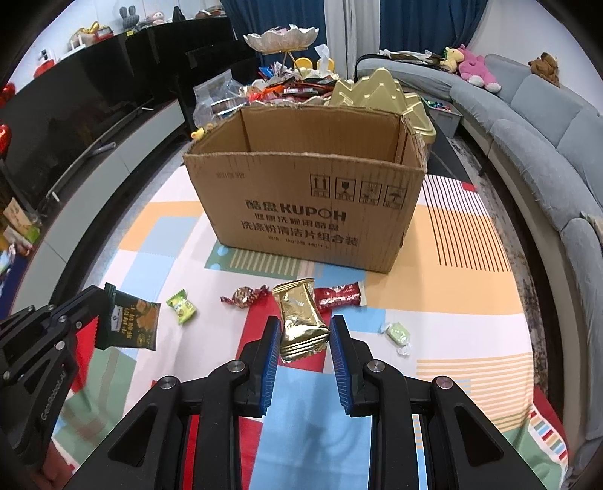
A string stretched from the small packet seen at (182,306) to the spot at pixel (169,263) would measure 0.095 m.
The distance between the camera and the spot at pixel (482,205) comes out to 0.338 m.
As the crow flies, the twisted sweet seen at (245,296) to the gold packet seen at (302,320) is 0.146 m.
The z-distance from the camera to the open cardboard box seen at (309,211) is 0.220 m.
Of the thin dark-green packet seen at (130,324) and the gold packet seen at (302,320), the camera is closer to the gold packet.
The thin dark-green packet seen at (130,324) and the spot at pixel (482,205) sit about 0.548 m from each other.
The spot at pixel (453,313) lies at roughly 0.239 m from the camera.
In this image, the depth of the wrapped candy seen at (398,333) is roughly 0.227 m.
